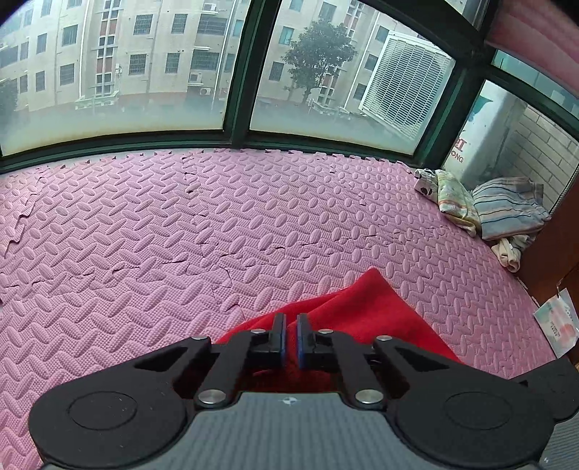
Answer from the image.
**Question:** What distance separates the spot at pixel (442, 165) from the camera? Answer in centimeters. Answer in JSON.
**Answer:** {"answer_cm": 78.4}

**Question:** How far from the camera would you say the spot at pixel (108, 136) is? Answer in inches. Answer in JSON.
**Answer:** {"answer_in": 16.7}

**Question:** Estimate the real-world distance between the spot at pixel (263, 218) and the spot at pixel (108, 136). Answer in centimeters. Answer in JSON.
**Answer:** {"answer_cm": 39.7}

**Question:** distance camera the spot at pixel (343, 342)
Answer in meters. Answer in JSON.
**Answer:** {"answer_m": 0.089}

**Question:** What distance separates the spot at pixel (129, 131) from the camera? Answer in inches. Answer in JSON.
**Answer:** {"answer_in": 17.5}

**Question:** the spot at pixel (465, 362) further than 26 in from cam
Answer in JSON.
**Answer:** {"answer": false}

